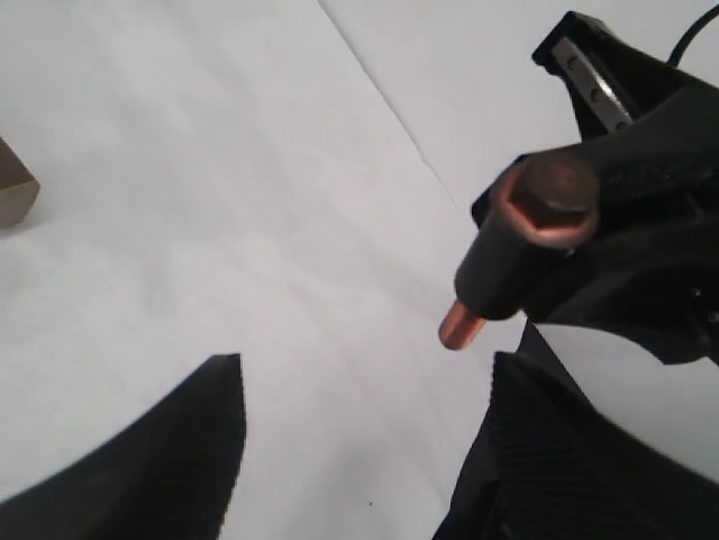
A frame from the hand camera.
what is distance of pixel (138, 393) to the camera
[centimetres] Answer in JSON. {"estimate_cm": 39.0}
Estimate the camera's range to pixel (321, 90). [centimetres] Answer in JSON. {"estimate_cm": 72.1}
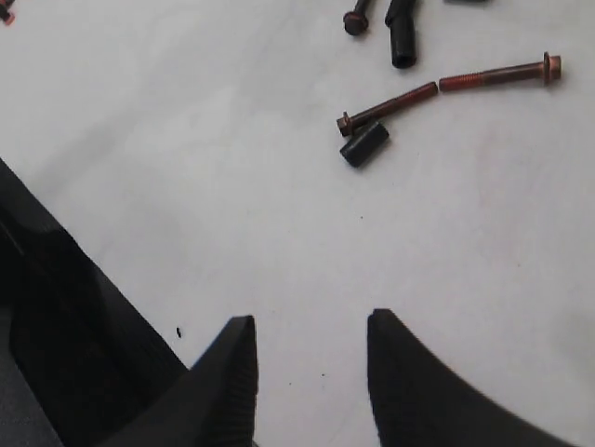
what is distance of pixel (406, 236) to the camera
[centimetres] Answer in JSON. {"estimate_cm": 29.2}
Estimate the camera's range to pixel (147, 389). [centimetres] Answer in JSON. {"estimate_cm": 33.9}
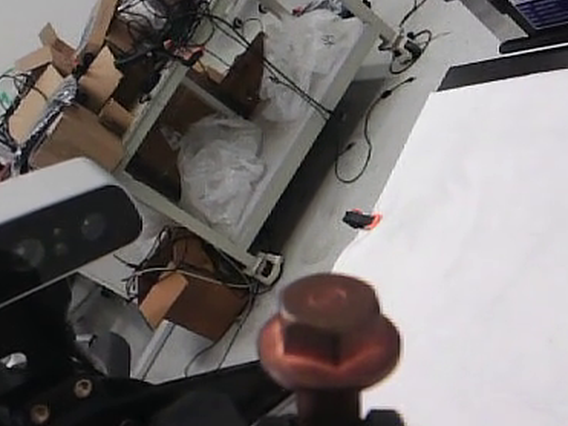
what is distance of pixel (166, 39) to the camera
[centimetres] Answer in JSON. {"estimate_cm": 240.2}
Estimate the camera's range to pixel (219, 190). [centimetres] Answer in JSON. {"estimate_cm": 259.4}
